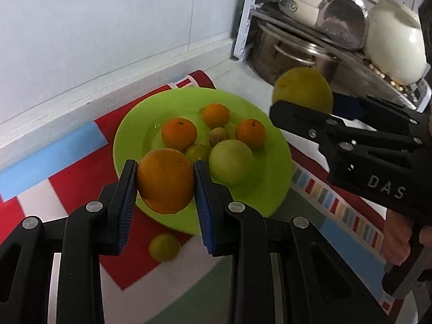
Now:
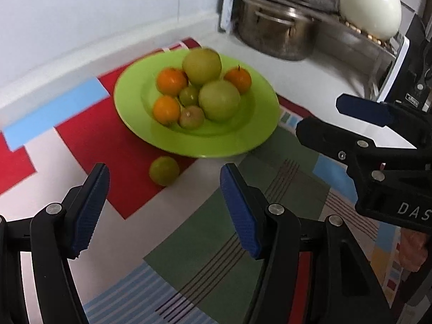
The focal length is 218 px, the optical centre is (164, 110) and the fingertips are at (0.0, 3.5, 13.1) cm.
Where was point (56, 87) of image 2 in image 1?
[51, 131]
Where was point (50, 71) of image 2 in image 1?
[45, 113]
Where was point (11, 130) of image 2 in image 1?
[3, 177]
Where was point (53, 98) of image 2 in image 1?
[46, 143]
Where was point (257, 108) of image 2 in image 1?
[269, 165]
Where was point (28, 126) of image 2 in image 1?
[20, 174]
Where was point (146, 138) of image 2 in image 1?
[146, 210]
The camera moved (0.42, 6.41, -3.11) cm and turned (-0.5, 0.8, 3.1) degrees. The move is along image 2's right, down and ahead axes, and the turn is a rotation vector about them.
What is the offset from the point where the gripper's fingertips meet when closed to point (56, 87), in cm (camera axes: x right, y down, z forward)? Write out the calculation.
Same point in image 1: (51, 131)
Lens distortion: too large to triangulate
Estimated depth ≈ 27.1 cm
Right of the camera ≈ -14.8 cm
Down from the camera ≈ -3.2 cm
From the fingertips = (right, down, depth) - fingertips = (-14.8, -3.2, 27.1) - (0.0, 3.5, 13.1) = (-14.8, -6.7, 14.0) cm
Between the fingers? no
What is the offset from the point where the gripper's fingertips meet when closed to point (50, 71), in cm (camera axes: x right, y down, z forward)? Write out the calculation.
Same point in image 1: (45, 113)
Lens distortion: too large to triangulate
Estimated depth ≈ 26.4 cm
Right of the camera ≈ -15.6 cm
Down from the camera ≈ -5.3 cm
From the fingertips = (right, down, depth) - fingertips = (-15.6, -5.3, 26.4) - (0.0, 3.5, 13.1) = (-15.6, -8.8, 13.3) cm
Between the fingers? no
